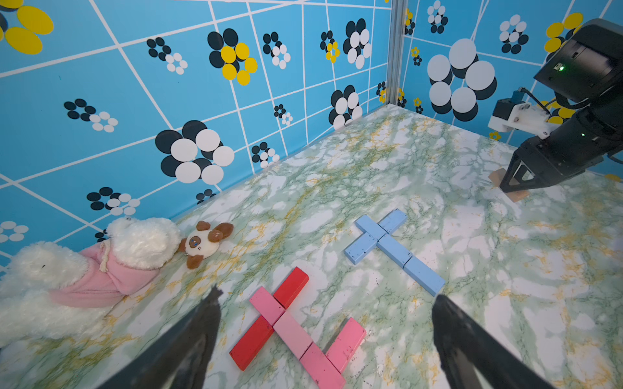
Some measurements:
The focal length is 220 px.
Input: In the camera on the hand, the green light at (561,68) is how much up or down from the gripper center line?
Output: 8.5 centimeters up.
Input: How far left or right should I steer the arm to line up with the green light at (561,68)?
Output: 28.2 centimeters right.
